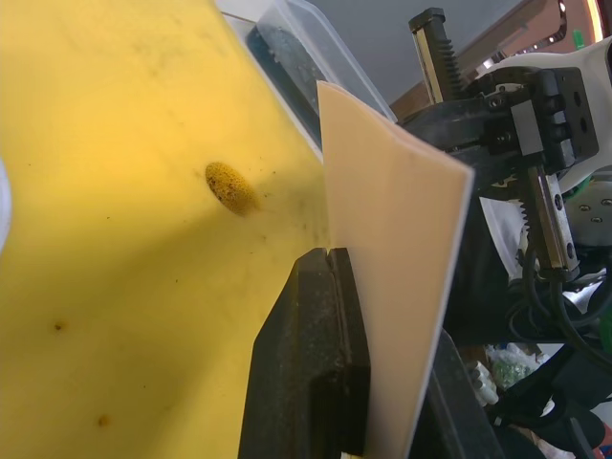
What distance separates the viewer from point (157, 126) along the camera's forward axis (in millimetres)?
221

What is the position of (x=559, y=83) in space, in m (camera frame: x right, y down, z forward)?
(0.081, -0.047, 0.121)

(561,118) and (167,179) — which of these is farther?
(167,179)

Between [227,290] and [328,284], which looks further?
[227,290]

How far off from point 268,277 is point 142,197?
8.5 cm

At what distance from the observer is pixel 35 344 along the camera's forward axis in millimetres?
124

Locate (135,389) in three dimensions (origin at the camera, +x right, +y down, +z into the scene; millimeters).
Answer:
(-64, 59, 140)

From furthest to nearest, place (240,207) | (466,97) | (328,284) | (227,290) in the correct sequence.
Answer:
(240,207), (227,290), (466,97), (328,284)

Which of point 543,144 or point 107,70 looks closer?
point 543,144

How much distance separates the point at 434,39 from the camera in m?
0.147

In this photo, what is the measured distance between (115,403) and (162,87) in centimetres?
19.1

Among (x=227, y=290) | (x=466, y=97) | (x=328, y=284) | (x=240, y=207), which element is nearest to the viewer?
(x=328, y=284)

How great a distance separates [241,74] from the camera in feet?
1.114

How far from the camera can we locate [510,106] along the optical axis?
126 millimetres

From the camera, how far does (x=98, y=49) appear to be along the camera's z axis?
0.217m

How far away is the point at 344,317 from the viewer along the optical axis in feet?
0.213

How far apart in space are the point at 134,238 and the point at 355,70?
1.444 ft

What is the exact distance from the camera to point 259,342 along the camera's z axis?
65mm

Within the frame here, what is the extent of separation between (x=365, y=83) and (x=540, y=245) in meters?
0.436

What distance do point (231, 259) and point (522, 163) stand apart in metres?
0.149

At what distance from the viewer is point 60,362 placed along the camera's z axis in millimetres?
127

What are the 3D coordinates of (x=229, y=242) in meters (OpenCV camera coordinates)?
(-0.045, 0.007, 0.219)

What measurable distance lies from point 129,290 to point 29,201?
51mm
